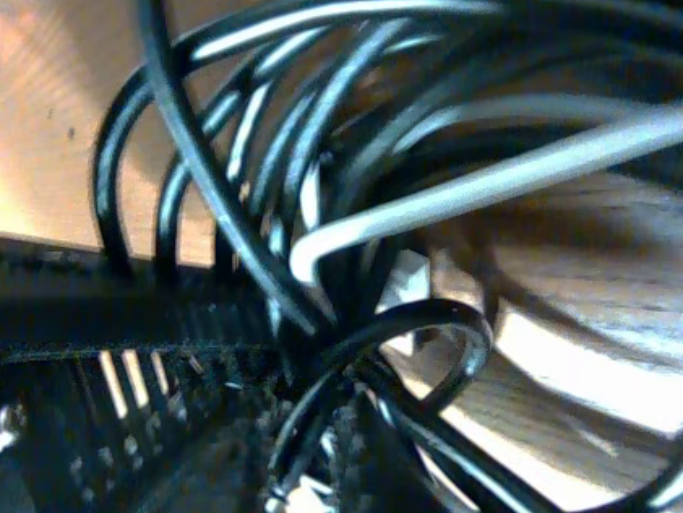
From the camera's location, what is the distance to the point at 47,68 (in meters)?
0.175

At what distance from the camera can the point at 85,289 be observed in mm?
81

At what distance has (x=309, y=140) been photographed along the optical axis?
0.087m

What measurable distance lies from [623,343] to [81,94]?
16.9 cm

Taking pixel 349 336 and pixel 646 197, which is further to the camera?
pixel 349 336

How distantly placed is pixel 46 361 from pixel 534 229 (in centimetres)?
7.9

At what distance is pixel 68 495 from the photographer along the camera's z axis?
79 mm

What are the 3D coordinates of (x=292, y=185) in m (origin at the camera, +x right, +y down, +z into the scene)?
(-0.009, -0.012, 0.091)

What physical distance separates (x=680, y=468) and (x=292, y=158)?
81 mm

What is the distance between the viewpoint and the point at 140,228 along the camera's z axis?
19.0 cm

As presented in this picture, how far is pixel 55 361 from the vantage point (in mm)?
76

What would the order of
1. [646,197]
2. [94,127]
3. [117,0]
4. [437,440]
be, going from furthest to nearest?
[94,127]
[117,0]
[437,440]
[646,197]

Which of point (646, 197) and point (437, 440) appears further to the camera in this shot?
point (437, 440)

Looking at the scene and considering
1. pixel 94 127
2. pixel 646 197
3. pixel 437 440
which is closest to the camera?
pixel 646 197

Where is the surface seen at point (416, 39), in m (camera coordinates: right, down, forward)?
(0.011, -0.031, 0.077)

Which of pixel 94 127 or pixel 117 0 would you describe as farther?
pixel 94 127

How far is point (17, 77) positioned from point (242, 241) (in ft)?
0.586

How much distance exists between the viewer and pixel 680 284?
78mm

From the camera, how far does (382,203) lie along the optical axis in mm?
91

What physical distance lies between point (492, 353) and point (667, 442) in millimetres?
30

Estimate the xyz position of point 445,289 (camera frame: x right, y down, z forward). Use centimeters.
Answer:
(2.0, 0.6, 10.7)

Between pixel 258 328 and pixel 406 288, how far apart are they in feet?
0.114

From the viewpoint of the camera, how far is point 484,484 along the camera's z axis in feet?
0.307
